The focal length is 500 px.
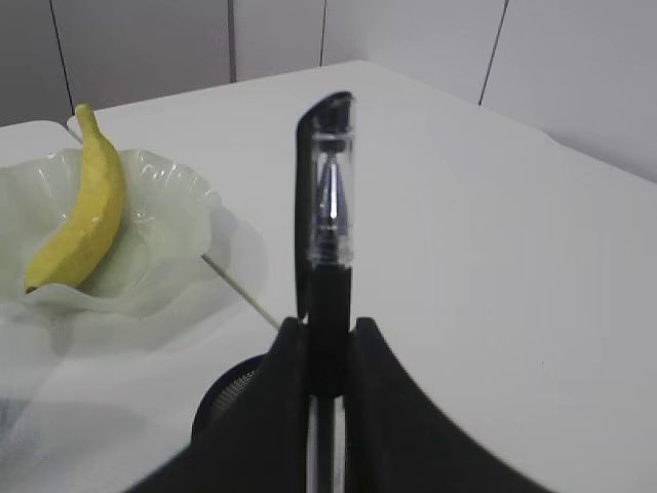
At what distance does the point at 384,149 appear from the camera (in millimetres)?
715

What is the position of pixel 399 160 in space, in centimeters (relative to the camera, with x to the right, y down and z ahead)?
(9.5, -9.1, 68.9)

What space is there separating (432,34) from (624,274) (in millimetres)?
583

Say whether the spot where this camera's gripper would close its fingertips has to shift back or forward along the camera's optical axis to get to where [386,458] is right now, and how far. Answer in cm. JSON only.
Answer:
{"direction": "back", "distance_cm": 5.5}

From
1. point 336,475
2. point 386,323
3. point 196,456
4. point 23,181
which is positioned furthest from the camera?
point 23,181

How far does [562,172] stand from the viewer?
0.701 m

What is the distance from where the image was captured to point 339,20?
1.085m

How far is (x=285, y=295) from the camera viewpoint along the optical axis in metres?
0.447

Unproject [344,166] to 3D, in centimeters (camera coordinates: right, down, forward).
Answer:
(0.3, -1.3, 11.0)

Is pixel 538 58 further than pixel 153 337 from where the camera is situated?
Yes

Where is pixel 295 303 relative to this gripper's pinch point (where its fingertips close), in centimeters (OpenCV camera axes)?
(-3.0, 4.1, 31.9)

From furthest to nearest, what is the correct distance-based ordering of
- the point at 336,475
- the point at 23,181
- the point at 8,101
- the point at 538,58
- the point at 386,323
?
the point at 8,101 > the point at 538,58 > the point at 23,181 > the point at 386,323 > the point at 336,475

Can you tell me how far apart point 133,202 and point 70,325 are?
150 mm

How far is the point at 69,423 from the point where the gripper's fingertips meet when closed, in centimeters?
28.4

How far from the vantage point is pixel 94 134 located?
1.606 ft

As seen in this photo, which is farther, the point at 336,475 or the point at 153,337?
the point at 153,337

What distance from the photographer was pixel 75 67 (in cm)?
118.1

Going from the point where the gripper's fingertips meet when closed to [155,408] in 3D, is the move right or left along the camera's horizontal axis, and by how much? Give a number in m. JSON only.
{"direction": "left", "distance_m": 0.117}

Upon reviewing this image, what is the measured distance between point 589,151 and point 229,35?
100.0cm

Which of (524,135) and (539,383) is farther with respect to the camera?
(524,135)

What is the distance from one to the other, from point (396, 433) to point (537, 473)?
314mm

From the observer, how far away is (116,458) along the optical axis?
31.2 cm

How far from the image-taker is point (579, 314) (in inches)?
18.17

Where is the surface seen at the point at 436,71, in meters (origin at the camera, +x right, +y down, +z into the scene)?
(0.198, -0.291, 0.944)

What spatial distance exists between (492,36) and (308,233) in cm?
84.2

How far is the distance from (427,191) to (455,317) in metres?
0.221

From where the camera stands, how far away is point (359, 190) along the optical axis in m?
0.613
